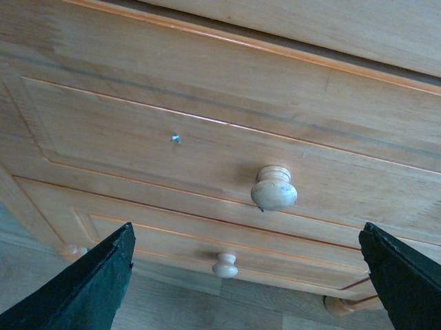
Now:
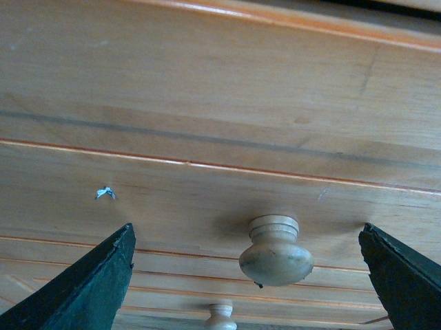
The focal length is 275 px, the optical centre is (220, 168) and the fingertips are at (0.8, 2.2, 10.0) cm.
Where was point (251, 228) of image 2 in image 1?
[260, 173]
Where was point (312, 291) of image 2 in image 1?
[299, 244]
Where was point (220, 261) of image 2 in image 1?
[234, 205]
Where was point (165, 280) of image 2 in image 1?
[189, 222]
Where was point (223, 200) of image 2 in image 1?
[245, 151]
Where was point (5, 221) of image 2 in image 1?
[100, 156]
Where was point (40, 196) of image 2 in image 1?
[133, 139]
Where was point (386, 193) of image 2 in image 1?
[344, 155]
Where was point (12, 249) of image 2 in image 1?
[91, 181]
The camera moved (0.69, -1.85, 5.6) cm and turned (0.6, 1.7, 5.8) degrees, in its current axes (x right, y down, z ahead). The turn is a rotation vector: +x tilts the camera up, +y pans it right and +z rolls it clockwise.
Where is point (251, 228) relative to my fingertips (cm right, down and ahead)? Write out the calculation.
Same point in image 1: (260, 173)
Lens distortion: small
Corrected for the turn = (260, 173) rotated by (-0.6, -1.7, -5.8) degrees = (252, 172)
Disparity in y = 172 − 228 = -56 px
Pixels from centre = 172 − 168 = 4 px
Depth = (focal length × move down − pixels from centre × move ahead) ÷ disparity = (275 × (-1.85) − 4 × 5.6) ÷ (-56) = (-508.75 − 22.4) ÷ (-56) = -531.15 ÷ (-56) = 9.5 cm
Right of the camera = (x − centre x) × depth ÷ focal length = (251 − 220) × 9.5 ÷ 275 = 1.1 cm
Down from the camera = (y − centre y) × depth ÷ focal length = (228 − 168) × 9.5 ÷ 275 = 2.1 cm
Offset = (right, down, depth) − fingertips = (1.1, 2.1, 9.5) − (0.8, 2.2, 10.0) = (0.3, -0.1, -0.5) cm
Would the fingertips close on that exact spot? yes
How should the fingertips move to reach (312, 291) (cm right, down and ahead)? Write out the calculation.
Same point in image 1: (299, 244)
Lens distortion: small
Corrected for the turn = (299, 244) rotated by (-0.6, -1.7, -5.8) degrees = (298, 239)
Disparity in y = 239 − 291 = -52 px
Pixels from centre = 239 − 168 = 71 px
Depth = (focal length × move down − pixels from centre × move ahead) ÷ disparity = (275 × (-1.85) − 71 × 5.6) ÷ (-52) = (-508.75 − 397.6) ÷ (-52) = -906.35 ÷ (-52) = 17.4 cm
Right of the camera = (x − centre x) × depth ÷ focal length = (312 − 220) × 17.4 ÷ 275 = 5.8 cm
Down from the camera = (y − centre y) × depth ÷ focal length = (291 − 168) × 17.4 ÷ 275 = 7.8 cm
Offset = (right, down, depth) − fingertips = (5.8, 7.8, 17.4) − (0.8, 2.2, 10.0) = (5.0, 5.6, 7.4) cm
Would the fingertips close on that exact spot? no
